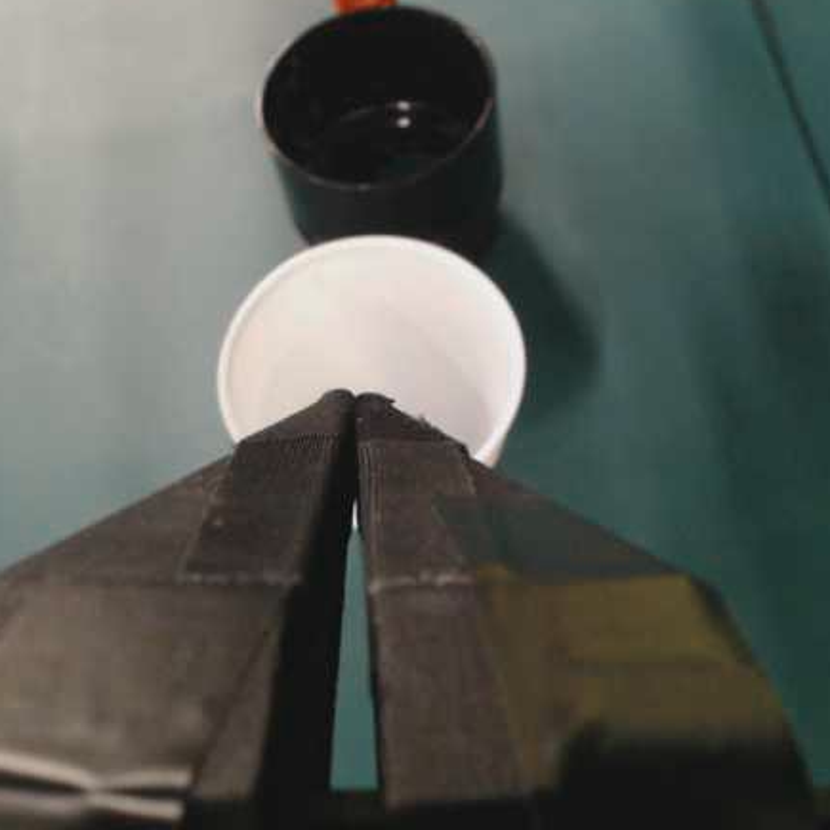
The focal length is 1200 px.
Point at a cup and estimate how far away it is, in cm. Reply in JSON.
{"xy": [378, 100], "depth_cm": 40.5}
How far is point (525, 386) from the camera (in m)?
0.37
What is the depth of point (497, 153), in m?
0.38
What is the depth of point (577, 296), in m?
0.39
